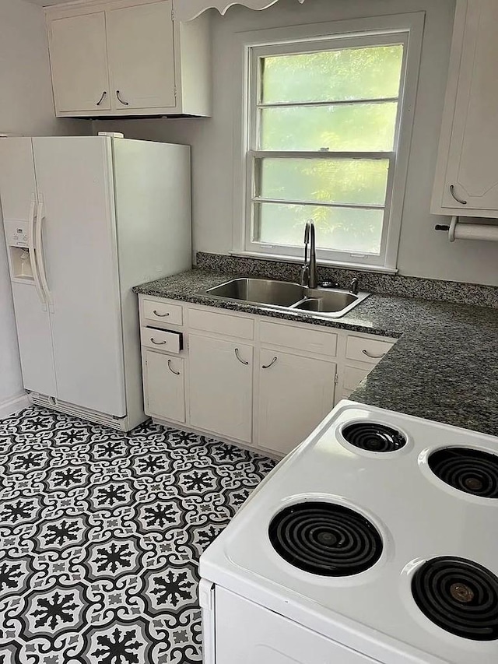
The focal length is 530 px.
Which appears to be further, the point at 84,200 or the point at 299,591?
the point at 84,200

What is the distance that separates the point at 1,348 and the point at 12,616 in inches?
71.4

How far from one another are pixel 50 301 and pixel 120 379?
0.62 m

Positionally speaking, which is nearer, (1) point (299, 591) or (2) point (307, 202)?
(1) point (299, 591)

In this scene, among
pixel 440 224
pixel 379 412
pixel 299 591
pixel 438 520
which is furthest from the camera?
pixel 440 224

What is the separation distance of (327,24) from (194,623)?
9.09ft

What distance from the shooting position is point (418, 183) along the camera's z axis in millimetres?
2682

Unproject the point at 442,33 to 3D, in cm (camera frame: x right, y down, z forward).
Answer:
(89, -137, 245)

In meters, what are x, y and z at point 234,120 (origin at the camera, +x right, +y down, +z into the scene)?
(-0.08, -1.23, 3.09)

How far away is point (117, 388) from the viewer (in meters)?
3.07

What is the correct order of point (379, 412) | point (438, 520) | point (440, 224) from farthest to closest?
point (440, 224) > point (379, 412) > point (438, 520)

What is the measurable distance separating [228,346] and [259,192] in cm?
102

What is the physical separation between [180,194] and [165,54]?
759 mm

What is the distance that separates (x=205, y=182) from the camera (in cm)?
330

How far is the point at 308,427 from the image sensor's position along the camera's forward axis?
269cm

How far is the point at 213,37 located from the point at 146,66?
17.0 inches

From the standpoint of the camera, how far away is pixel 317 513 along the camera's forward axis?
104 centimetres

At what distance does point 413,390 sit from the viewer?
158 cm

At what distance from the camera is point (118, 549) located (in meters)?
2.25

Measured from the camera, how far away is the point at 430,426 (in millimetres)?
1352

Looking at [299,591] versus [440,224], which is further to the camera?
[440,224]

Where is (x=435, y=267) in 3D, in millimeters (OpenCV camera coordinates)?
(965, -334, 2754)

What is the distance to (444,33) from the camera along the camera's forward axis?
8.02 feet
